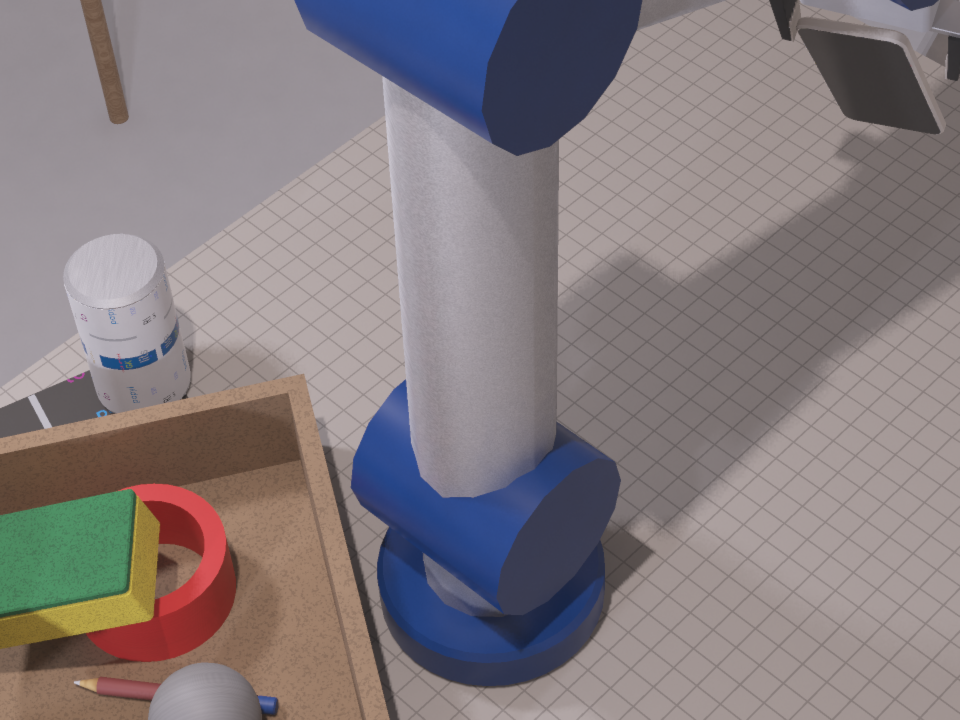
Range to the phone at (x=872, y=74) in m? Roughly is fine.
1.3
Find the depth of point (x=893, y=165). Use m. Roughly is fine.
1.5
Give me the depth of point (x=280, y=223). Use m. Roughly is fine.
1.5
Give me the depth of point (x=129, y=445). Use m. Roughly is fine.
1.3
Less than 3 metres from the camera: is that where the can at (x=127, y=322) is?
Yes.
